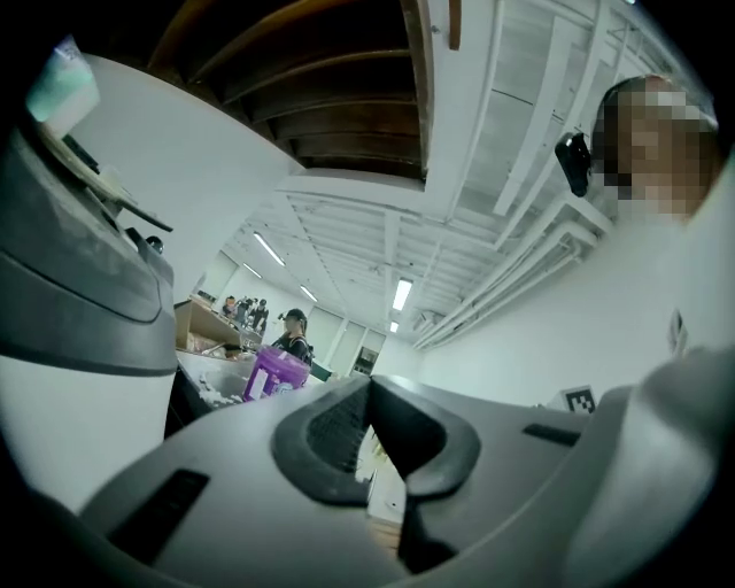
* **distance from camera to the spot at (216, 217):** 1.022 m
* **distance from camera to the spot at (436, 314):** 3.538 m
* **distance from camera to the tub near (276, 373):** 0.401 m
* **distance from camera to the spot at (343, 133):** 0.896 m
